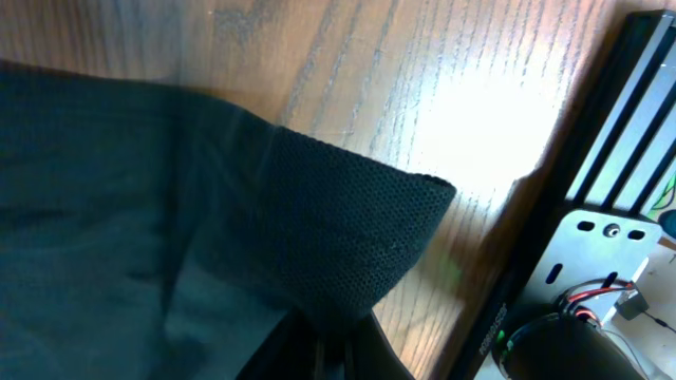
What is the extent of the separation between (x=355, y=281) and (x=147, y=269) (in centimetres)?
17.5

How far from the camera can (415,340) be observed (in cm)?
26.6

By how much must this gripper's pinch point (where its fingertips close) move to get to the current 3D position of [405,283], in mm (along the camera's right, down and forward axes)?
(50, 32, 147)

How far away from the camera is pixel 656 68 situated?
172 mm

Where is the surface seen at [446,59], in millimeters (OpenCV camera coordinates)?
(59, -68, 181)

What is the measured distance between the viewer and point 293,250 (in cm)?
8.1

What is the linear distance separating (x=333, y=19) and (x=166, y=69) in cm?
8.7

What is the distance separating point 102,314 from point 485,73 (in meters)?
0.27

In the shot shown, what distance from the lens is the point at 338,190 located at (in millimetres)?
77

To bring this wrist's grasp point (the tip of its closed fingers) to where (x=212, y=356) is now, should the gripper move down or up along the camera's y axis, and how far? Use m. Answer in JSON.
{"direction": "down", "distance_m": 0.077}

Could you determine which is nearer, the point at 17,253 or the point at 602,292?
the point at 17,253

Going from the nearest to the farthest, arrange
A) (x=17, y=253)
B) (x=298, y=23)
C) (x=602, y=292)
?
1. (x=298, y=23)
2. (x=17, y=253)
3. (x=602, y=292)

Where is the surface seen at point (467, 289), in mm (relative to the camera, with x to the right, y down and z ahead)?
(96, 74, 248)

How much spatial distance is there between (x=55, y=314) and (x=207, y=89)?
0.564ft

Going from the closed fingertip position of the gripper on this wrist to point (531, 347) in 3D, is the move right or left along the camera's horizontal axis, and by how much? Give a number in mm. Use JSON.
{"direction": "right", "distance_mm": 48}

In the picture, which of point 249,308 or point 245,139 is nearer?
point 245,139

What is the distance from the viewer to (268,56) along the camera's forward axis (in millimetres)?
173

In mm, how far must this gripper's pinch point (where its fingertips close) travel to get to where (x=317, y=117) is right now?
120

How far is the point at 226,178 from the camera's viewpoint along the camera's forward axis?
7.24 inches

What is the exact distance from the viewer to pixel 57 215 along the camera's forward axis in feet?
0.61

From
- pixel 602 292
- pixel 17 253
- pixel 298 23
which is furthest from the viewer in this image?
pixel 602 292

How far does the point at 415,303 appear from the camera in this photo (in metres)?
0.25

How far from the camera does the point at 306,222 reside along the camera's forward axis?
0.08 metres

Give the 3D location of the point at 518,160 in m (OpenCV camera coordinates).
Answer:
(0.112, -0.017, 0.209)

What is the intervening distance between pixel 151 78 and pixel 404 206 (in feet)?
0.52

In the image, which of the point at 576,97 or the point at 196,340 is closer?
the point at 576,97

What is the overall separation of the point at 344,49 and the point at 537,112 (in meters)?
0.12
